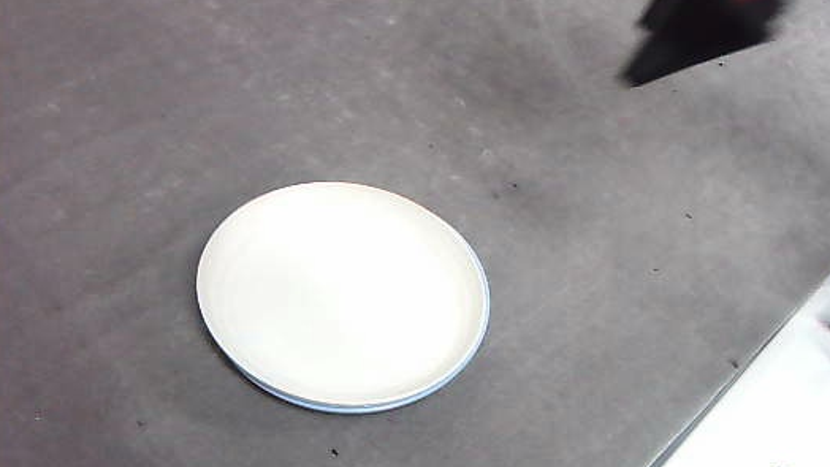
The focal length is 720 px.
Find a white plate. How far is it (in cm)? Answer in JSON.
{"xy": [344, 296], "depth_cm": 53.7}
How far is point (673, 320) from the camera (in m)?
0.596
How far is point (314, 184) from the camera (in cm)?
57.4
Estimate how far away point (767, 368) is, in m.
0.582
